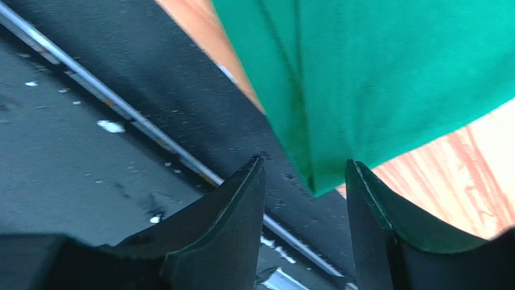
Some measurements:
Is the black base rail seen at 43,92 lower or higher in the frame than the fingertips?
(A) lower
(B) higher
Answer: B
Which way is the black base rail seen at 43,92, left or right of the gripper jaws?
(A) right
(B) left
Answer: B
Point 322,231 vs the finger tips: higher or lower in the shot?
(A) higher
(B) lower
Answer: B
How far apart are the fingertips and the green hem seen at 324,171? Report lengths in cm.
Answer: 0.8cm.
